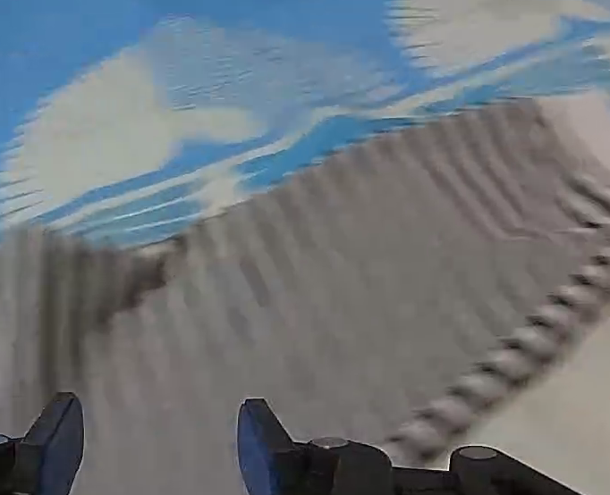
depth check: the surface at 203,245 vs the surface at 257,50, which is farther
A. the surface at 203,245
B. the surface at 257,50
B
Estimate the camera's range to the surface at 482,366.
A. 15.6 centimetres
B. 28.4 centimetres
B
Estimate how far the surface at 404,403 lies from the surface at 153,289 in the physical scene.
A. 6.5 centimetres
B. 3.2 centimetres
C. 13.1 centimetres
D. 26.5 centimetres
C
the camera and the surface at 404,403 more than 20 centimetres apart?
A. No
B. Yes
B
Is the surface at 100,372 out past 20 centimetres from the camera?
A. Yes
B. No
A
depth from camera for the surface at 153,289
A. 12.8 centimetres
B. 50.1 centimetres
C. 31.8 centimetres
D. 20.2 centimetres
C
